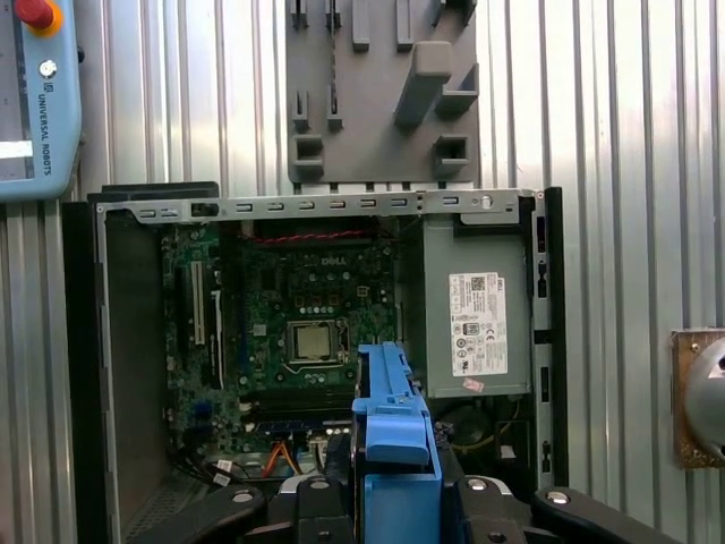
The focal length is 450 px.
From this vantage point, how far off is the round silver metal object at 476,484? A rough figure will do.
11 cm
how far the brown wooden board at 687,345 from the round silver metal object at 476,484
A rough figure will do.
52 cm
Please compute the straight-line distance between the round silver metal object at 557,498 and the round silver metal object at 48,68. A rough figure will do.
55 cm
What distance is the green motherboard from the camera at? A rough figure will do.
47 cm
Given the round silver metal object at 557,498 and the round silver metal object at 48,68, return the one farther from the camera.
the round silver metal object at 48,68
